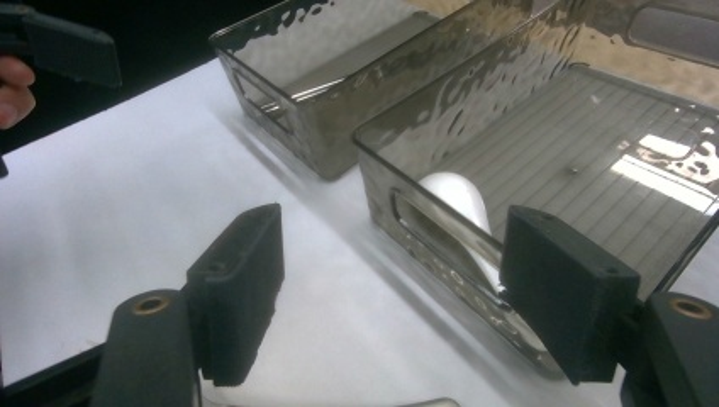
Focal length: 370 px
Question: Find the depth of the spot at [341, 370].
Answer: ~7.9 in

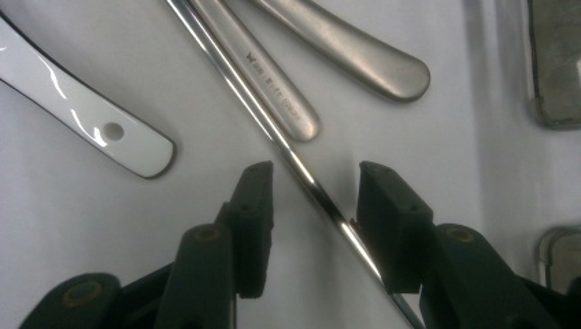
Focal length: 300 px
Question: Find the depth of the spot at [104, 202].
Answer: ~4.3 in

